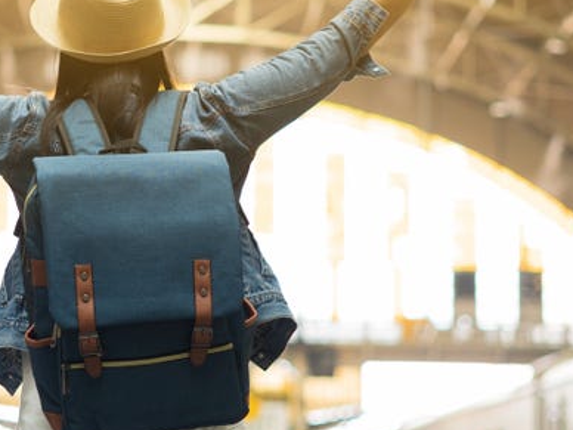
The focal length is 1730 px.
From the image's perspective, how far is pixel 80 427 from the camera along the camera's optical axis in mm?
2737

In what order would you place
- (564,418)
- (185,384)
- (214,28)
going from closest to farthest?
(185,384), (564,418), (214,28)

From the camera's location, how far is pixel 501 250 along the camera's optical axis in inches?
1975

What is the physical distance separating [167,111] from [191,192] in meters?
0.29

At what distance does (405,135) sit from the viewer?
49.8 meters

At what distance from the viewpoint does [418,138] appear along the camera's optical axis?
49.9 m

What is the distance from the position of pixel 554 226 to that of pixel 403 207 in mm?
4337

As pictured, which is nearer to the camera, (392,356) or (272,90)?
(272,90)

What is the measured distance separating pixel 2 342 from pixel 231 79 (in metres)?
0.61

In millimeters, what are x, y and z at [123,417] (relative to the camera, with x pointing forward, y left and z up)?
(2733, 258, -320)

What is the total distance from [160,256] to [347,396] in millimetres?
73343

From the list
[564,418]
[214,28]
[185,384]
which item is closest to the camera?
[185,384]

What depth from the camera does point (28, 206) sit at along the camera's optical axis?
9.33ft

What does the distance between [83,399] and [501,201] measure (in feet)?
158

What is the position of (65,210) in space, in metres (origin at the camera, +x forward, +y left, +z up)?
(2.74, 0.35, 0.01)

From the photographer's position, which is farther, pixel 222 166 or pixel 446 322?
pixel 446 322

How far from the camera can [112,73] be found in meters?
3.10

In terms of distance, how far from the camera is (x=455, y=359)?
53.9 meters

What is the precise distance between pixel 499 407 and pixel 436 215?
57.8ft

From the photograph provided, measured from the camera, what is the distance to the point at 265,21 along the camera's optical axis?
152ft

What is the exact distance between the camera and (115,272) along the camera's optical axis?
2725mm

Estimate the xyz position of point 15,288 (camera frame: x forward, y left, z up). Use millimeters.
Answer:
(2977, 470, -128)

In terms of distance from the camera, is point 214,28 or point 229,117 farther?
point 214,28
